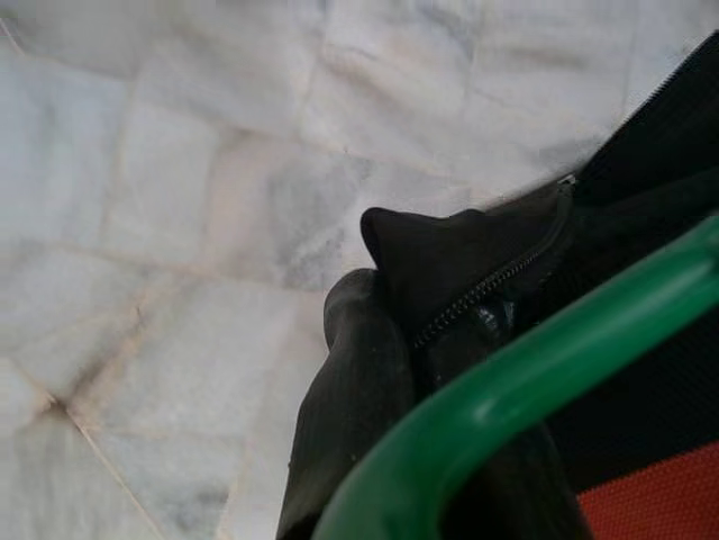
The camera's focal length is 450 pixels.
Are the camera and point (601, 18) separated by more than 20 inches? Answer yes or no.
yes
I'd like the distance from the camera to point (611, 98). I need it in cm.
Roughly 86.1 centimeters.
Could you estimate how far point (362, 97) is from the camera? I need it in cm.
It's about 77.8 centimeters away.
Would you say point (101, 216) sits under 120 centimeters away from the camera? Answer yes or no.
yes
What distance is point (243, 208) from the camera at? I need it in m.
It's about 0.693 meters away.
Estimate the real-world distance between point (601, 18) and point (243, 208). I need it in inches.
31.5 inches
